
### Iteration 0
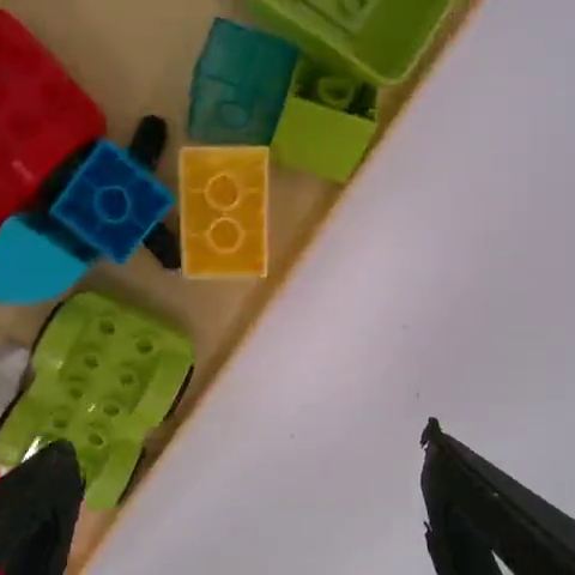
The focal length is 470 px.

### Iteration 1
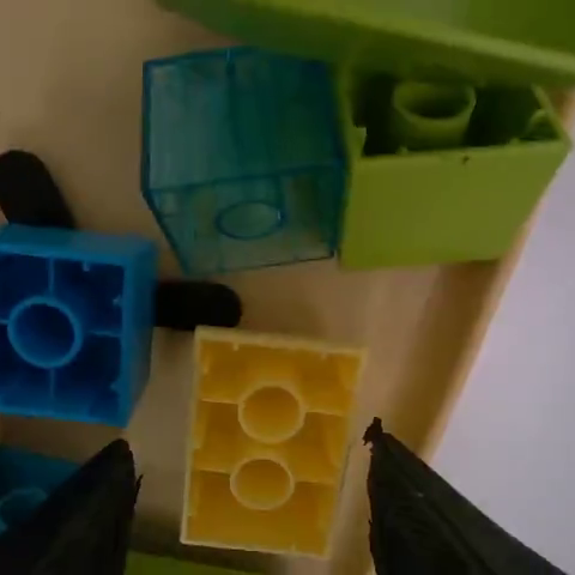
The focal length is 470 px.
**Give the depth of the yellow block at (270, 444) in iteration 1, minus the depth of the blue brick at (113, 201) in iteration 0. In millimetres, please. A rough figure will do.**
-76 millimeters

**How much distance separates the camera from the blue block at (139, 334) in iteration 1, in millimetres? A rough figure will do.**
90 millimeters

